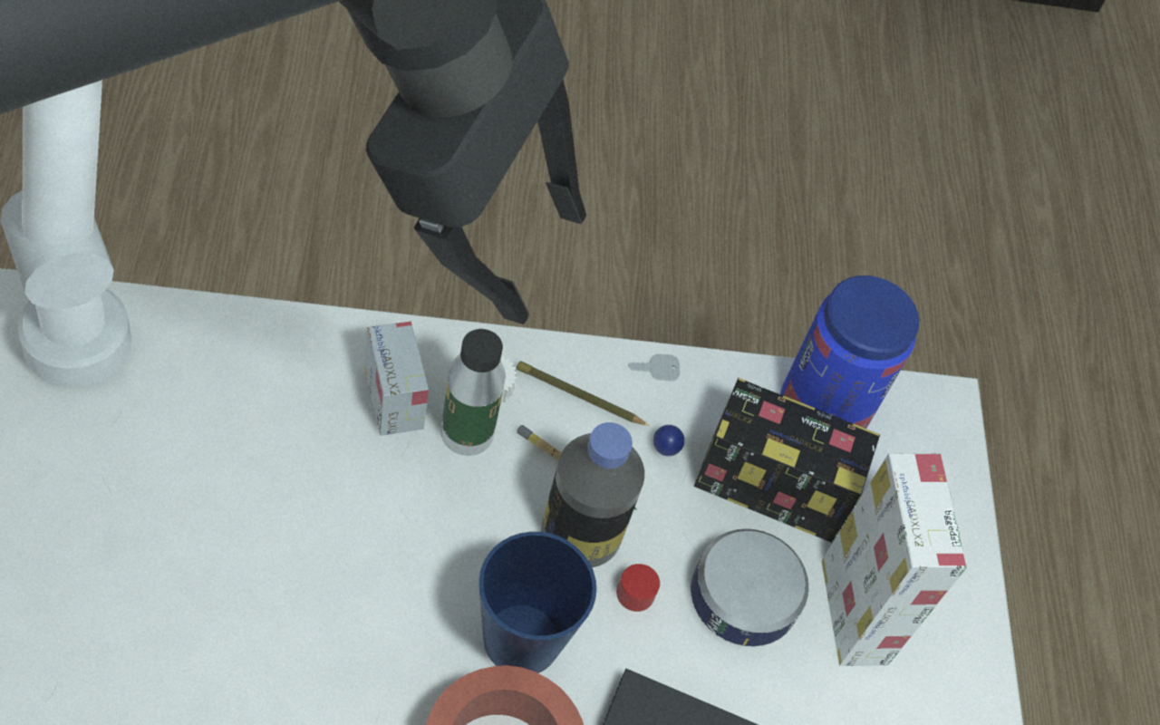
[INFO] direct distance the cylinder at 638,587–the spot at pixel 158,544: 35.5cm
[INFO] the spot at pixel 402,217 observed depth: 223.1cm
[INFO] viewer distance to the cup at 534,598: 114.5cm
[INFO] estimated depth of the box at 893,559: 106.4cm
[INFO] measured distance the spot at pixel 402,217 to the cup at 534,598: 117.2cm
